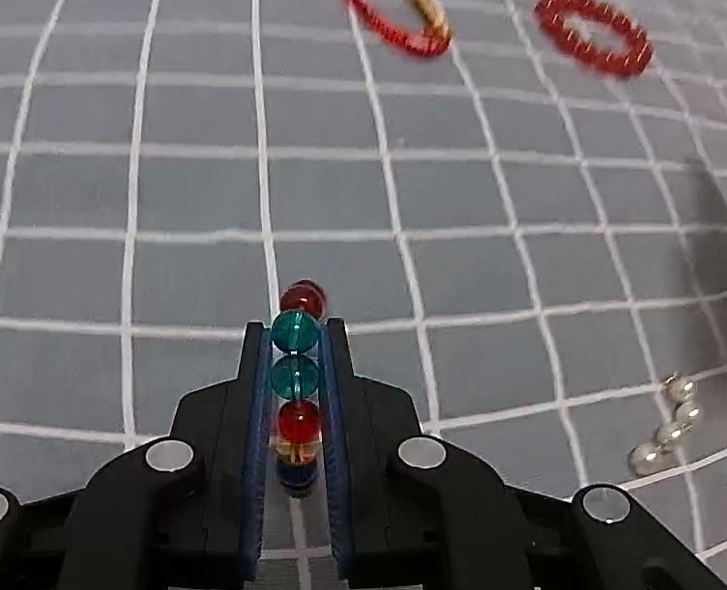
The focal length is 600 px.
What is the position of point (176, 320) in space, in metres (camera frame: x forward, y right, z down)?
(0.190, -0.061, 0.009)

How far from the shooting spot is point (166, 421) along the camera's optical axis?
6.87 inches

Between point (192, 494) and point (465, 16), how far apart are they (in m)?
0.30

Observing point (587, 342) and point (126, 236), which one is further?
point (587, 342)

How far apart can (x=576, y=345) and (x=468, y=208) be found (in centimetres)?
7.0

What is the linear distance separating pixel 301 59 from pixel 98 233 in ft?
0.40

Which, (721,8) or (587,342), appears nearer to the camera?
(587,342)

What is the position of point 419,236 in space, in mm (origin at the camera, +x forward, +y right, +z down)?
(226, 21, -22)

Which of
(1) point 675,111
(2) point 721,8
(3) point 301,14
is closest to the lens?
(3) point 301,14

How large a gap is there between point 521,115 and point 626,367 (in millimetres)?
127

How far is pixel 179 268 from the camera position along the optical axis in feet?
0.65

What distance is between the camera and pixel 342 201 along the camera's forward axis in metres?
0.23

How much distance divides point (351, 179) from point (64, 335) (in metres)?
0.12

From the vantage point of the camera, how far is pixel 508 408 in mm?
203

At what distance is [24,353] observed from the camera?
0.17 meters

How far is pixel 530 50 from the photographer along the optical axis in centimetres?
29.7

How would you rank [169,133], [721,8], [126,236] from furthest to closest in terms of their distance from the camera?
[721,8] → [169,133] → [126,236]

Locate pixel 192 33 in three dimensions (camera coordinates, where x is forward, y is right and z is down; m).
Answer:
(0.246, -0.077, -0.119)

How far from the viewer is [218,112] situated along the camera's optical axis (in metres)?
0.23

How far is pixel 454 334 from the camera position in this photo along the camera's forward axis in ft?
0.69

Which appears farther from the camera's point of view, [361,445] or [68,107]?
[68,107]

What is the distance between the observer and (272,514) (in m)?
0.17

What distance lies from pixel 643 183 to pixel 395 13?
0.508ft
